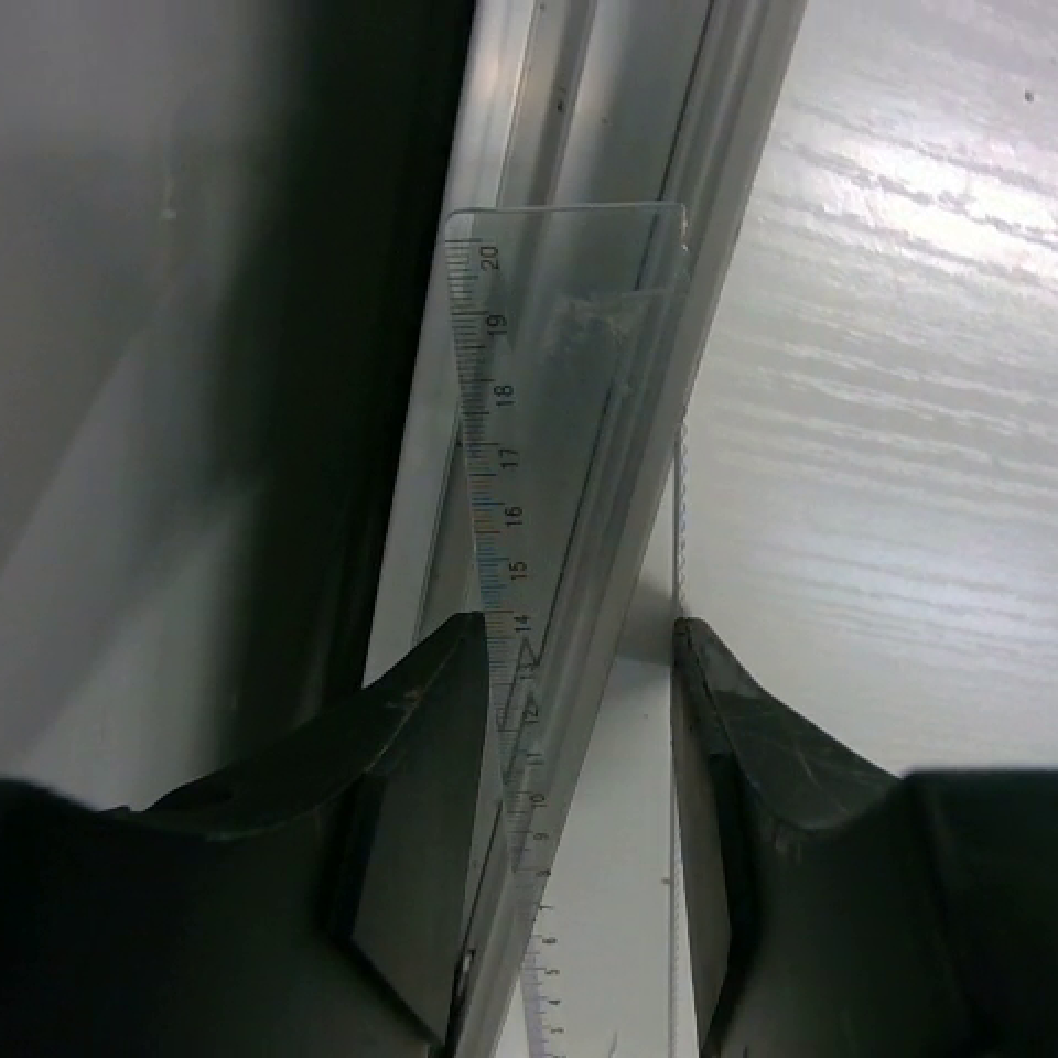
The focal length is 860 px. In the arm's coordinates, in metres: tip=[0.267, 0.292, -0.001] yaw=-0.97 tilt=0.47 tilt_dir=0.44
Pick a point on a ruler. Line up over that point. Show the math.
Ruler: pixel (567, 296)
Where the gripper would land: (575, 634)
Gap right in the image ≈ 0.000 m
Gap up in the image ≈ 0.057 m
Image right, in the arm's axes = (cos(yaw), sin(yaw)) = (cos(-0.97), sin(-0.97)) = (0.565, -0.825)
Image up, in the arm's axes = (-sin(yaw), cos(yaw)) = (0.825, 0.565)
Move = gap right × image right + gap up × image up = 0.000 × (0.565, -0.825) + 0.057 × (0.825, 0.565) = (0.047, 0.032) m
Target = tip + move = (0.267, 0.292) + (0.047, 0.032) = (0.314, 0.324) m
Distance to move = √(0.047² + 0.032²) = 0.057 m
Lined up to begin with (within 0.02 m)? 0.057 ≥ 0.02, so no
